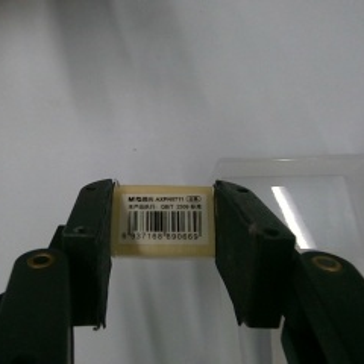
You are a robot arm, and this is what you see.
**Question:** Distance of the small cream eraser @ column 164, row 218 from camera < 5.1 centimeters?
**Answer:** Nope

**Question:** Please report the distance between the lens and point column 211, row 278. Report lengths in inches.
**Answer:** ~6.1 inches

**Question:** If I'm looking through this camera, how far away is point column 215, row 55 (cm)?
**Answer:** ~20.1 centimeters

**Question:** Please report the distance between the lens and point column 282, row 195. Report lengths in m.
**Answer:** ~0.173 meters

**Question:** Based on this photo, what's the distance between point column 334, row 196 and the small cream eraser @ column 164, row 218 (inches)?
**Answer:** ~4.7 inches

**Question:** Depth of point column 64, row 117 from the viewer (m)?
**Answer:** ~0.175 meters

